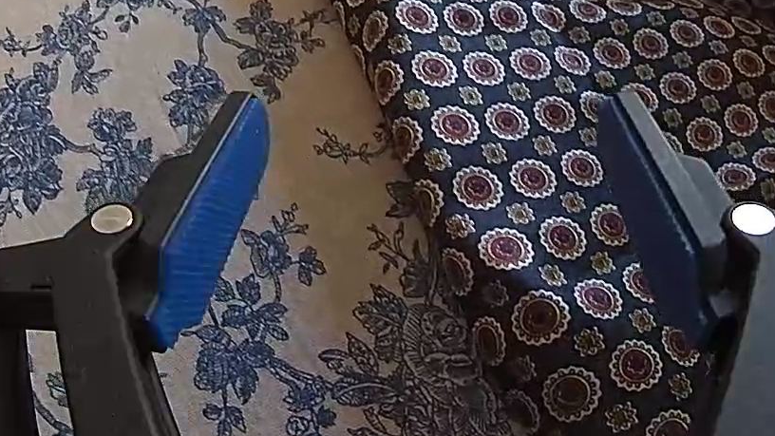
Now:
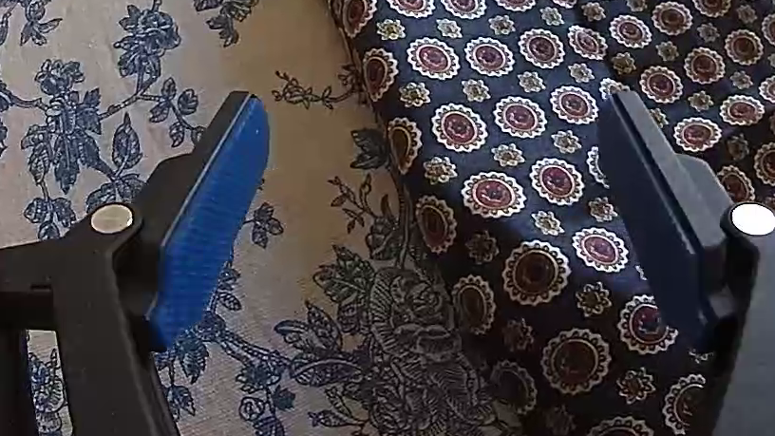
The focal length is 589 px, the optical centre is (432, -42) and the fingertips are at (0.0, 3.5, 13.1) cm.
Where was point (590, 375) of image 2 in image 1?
[582, 407]
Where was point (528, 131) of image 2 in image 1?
[539, 191]
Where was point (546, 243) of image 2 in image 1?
[550, 292]
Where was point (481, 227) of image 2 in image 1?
[494, 277]
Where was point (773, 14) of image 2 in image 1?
[770, 91]
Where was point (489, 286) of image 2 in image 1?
[501, 327]
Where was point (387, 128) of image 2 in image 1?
[415, 187]
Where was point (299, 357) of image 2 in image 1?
[340, 381]
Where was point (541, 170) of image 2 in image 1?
[549, 228]
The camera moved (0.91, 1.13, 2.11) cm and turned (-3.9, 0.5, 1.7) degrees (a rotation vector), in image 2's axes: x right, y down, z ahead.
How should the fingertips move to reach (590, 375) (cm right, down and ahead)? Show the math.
Same point in image 1: (582, 407)
Lens distortion: too large to triangulate
Estimated depth ≈ 10.0 cm
Right of the camera ≈ 3.4 cm
Down from the camera ≈ 9.0 cm
Offset = (right, down, depth) - fingertips = (3.4, 9.0, 10.0) - (0.0, 3.5, 13.1) = (3.4, 5.5, -3.1) cm
Would the fingertips close on that exact spot? no
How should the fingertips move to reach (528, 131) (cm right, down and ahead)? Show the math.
Same point in image 1: (539, 191)
Lens distortion: too large to triangulate
Estimated depth ≈ 15.7 cm
Right of the camera ≈ 2.7 cm
Down from the camera ≈ 4.8 cm
Offset = (right, down, depth) - fingertips = (2.7, 4.8, 15.7) - (0.0, 3.5, 13.1) = (2.7, 1.3, 2.6) cm
Would the fingertips close on that exact spot? no
